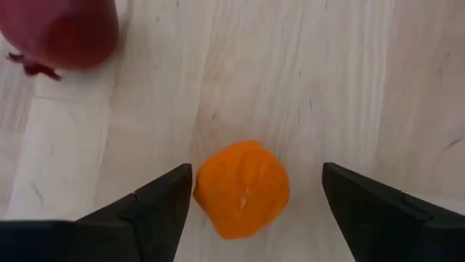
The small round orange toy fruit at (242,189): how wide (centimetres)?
3.7 centimetres
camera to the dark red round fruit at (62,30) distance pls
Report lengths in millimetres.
96 millimetres
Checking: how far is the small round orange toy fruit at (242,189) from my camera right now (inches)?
3.7 inches
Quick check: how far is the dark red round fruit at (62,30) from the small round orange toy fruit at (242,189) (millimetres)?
99 millimetres
